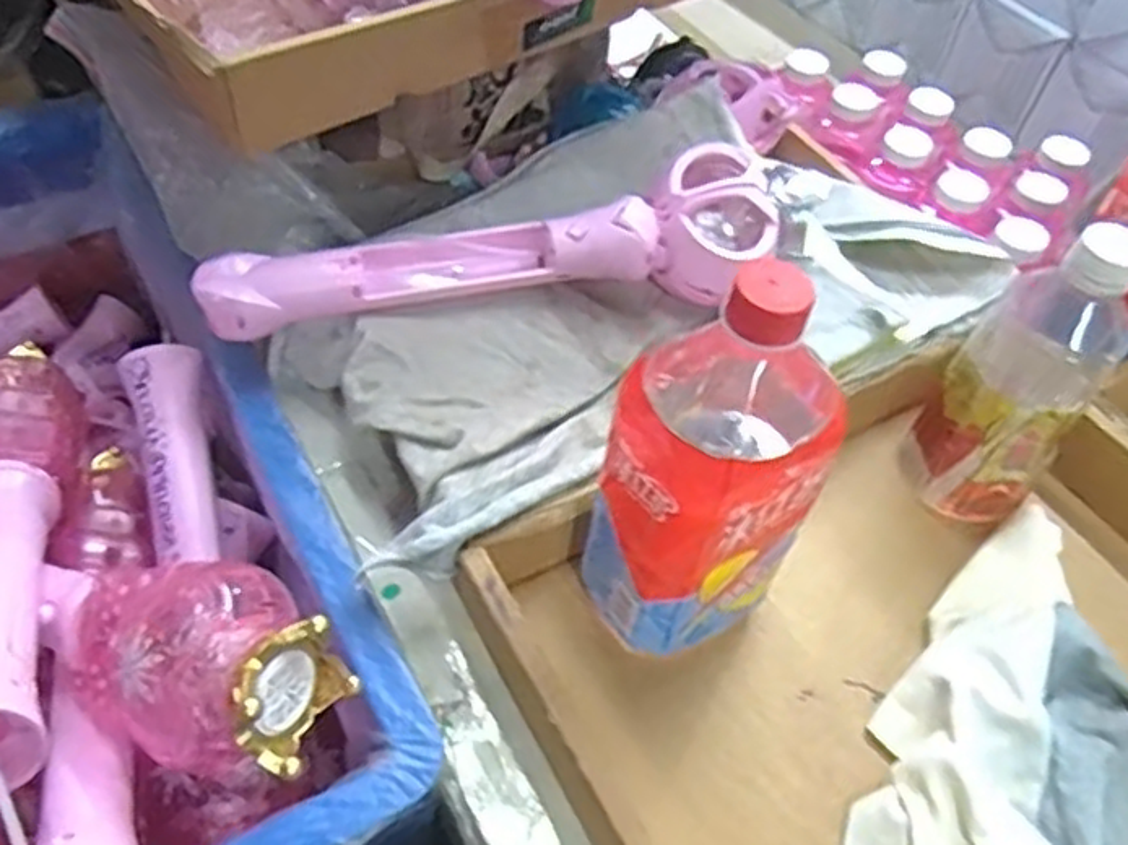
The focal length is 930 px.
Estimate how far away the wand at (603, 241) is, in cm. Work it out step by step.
Opposite edges: (219, 337), (774, 209)
Physical span ≈ 34.0 cm
Apparent span = sqrt((774 - 219)^2 + (337 - 209)^2) = 570 px
Distance from the camera = focal length * physical span / apparent span = 930 * 34.0 / 570 = 55.5 cm
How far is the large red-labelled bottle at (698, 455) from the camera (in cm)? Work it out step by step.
Opposite edges: (806, 276), (612, 631)
Physical span ≈ 18.1 cm
Apparent span = sqrt((806 - 612)^2 + (631 - 276)^2) = 405 px
Distance from the camera = focal length * physical span / apparent span = 930 * 18.1 / 405 = 41.6 cm
